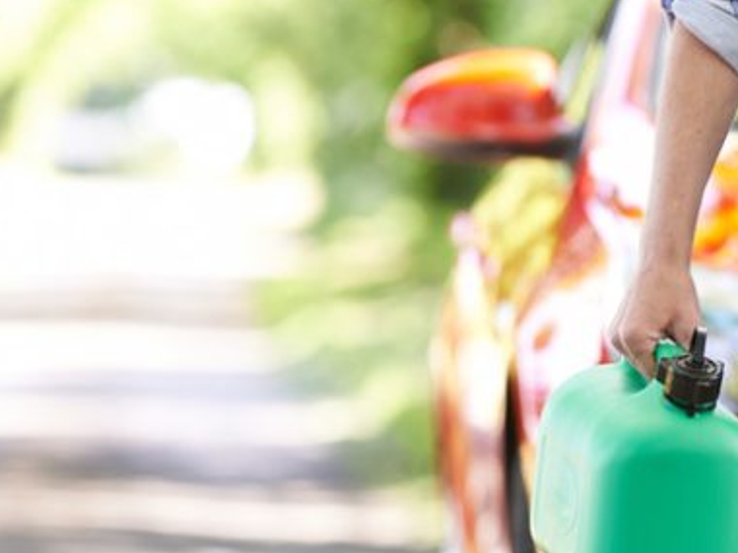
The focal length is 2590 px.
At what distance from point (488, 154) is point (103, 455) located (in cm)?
649

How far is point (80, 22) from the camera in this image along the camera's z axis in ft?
180

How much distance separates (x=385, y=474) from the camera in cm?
1084

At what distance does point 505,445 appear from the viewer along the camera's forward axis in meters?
4.28

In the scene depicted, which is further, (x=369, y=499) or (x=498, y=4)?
(x=498, y=4)

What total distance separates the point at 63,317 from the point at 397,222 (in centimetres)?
748

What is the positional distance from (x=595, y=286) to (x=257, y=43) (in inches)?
1378

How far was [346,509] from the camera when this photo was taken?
9.75 meters

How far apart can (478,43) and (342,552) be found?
12106 millimetres

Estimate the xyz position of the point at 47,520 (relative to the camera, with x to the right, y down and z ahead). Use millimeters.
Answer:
(-1104, 840, 8889)

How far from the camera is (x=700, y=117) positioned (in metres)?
2.57

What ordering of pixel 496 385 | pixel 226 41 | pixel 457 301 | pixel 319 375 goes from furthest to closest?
1. pixel 226 41
2. pixel 319 375
3. pixel 457 301
4. pixel 496 385

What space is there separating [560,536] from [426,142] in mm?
2325

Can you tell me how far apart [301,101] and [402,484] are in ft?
111

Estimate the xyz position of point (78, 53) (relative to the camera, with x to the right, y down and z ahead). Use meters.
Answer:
(-7.61, -5.85, 67.92)

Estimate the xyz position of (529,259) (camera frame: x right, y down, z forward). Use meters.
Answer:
(0.28, -0.03, 4.47)

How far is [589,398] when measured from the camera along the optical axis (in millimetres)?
2640

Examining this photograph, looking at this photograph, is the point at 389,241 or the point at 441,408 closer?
the point at 441,408

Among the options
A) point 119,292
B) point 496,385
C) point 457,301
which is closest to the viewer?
point 496,385

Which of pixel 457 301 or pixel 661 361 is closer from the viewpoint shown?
pixel 661 361

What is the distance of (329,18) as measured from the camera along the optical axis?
25244mm

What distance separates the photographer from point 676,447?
2.47 metres

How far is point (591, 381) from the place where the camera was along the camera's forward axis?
269 cm
